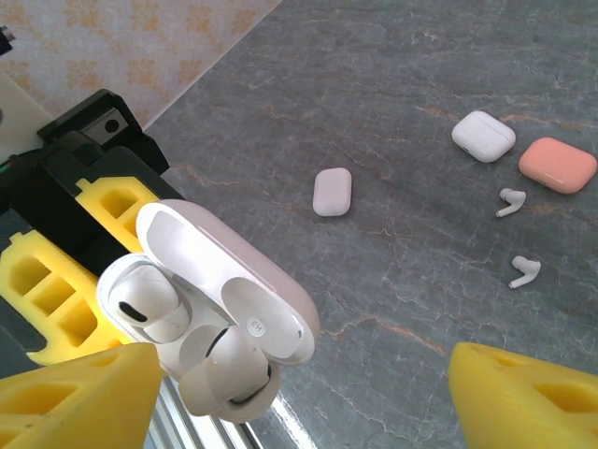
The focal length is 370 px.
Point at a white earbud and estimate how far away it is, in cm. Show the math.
Pixel: (144, 299)
Opposite edges: (124, 277), (177, 337)
Span in the image = sqrt((177 - 124)^2 + (337 - 277)^2) = 80 px
True span ≈ 2.2 cm
Depth = focal length * true span / span in the image = 370 * 2.2 / 80 = 10.2 cm
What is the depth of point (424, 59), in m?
0.48
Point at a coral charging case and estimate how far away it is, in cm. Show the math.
Pixel: (555, 164)
Opposite edges: (547, 186), (567, 145)
Span in the image = sqrt((567 - 547)^2 + (186 - 145)^2) = 46 px
True span ≈ 4.3 cm
Depth = focal length * true span / span in the image = 370 * 4.3 / 46 = 34.6 cm
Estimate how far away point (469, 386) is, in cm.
8.4
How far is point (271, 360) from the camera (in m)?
0.10
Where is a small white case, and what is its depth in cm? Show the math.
Pixel: (480, 135)
Opposite edges: (461, 120), (505, 152)
Span in the image = sqrt((505 - 461)^2 + (152 - 120)^2) = 54 px
True span ≈ 5.7 cm
Depth = focal length * true span / span in the image = 370 * 5.7 / 54 = 39.1 cm
